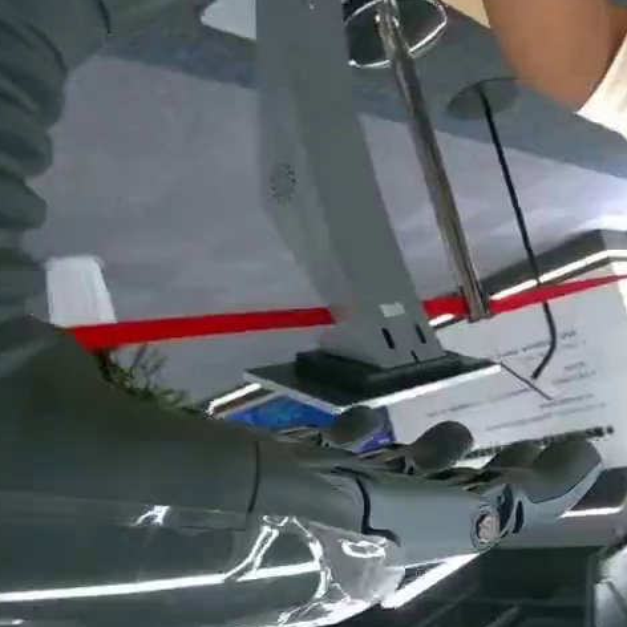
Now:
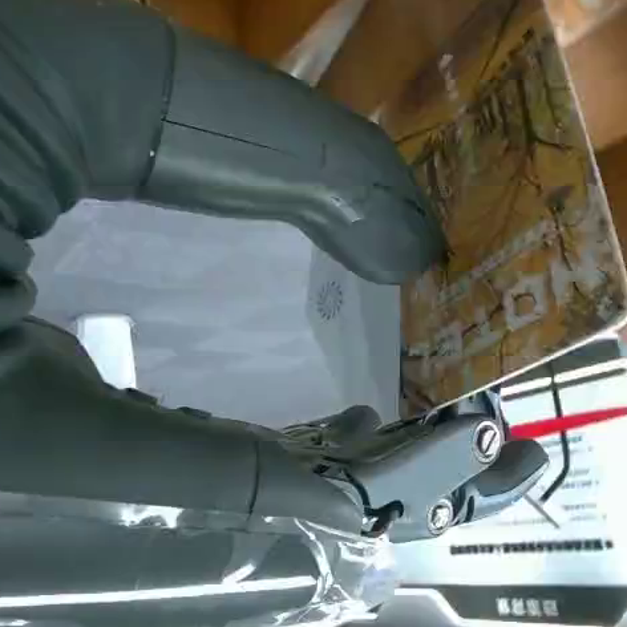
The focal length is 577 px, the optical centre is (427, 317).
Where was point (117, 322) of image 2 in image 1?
[86, 263]
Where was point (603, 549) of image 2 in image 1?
[605, 435]
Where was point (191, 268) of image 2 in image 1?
[150, 193]
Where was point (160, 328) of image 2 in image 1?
[132, 267]
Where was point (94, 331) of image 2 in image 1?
[65, 276]
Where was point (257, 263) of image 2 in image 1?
[217, 180]
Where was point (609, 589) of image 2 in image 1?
[612, 470]
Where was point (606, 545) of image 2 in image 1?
[607, 431]
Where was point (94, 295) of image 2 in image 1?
[56, 234]
